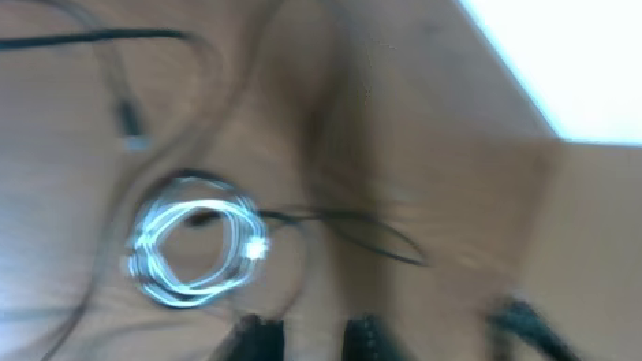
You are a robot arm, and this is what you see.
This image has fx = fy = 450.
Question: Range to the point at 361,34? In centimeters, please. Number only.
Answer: 53.3

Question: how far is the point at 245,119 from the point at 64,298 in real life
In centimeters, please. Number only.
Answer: 22.5

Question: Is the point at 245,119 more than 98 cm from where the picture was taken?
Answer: No

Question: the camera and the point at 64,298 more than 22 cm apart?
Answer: Yes

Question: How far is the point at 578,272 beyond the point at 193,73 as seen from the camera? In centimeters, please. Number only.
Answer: 47.0

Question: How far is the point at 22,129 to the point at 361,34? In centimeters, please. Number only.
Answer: 36.8

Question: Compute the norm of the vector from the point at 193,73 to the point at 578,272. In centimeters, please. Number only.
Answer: 82.7

